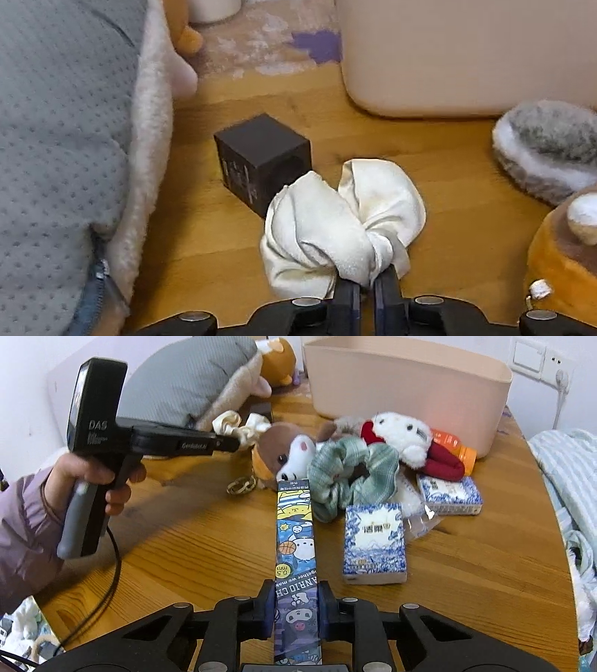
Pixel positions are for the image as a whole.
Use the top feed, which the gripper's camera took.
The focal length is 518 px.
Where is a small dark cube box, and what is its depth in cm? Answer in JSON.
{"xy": [260, 164], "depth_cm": 23.0}
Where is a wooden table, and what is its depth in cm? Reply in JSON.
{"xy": [437, 185], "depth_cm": 26.9}
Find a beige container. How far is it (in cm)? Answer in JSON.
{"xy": [526, 12], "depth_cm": 27.0}
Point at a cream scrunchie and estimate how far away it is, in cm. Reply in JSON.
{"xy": [343, 237], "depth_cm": 13.3}
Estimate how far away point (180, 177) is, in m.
0.272
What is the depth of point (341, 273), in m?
0.130
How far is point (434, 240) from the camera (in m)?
0.235
